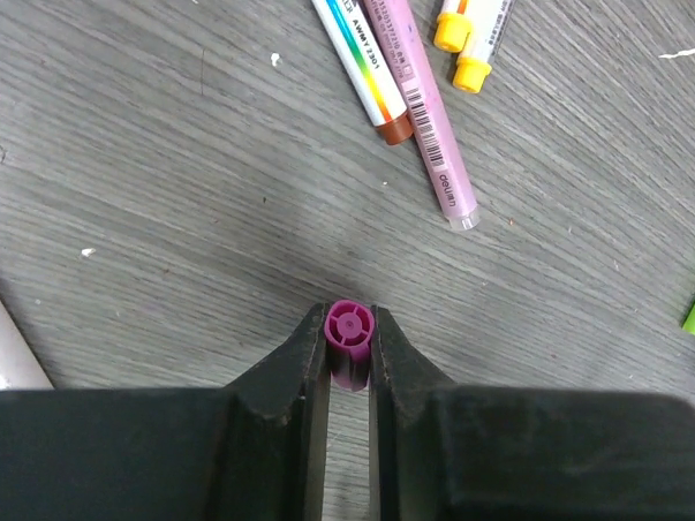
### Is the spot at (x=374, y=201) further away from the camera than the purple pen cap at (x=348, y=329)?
yes

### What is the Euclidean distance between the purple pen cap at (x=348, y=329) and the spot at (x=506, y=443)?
~8.0 cm

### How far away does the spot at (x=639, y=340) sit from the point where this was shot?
~21.3 cm

